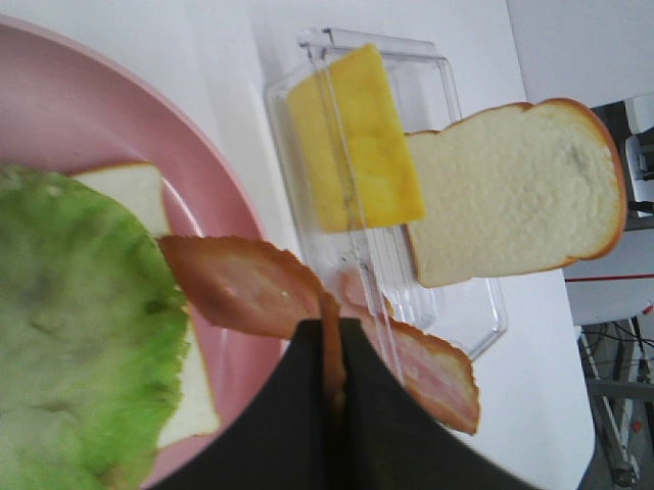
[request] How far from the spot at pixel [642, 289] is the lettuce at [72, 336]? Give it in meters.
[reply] ~1.858 m
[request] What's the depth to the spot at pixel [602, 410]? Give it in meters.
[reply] ~2.941 m
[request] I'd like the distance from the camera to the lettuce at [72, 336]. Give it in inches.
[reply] ~6.4 in
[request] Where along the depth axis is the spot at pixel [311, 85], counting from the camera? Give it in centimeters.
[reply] ~25.1 cm
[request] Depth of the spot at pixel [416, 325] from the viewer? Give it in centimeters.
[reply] ~35.5 cm
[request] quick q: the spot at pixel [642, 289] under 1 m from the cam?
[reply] no
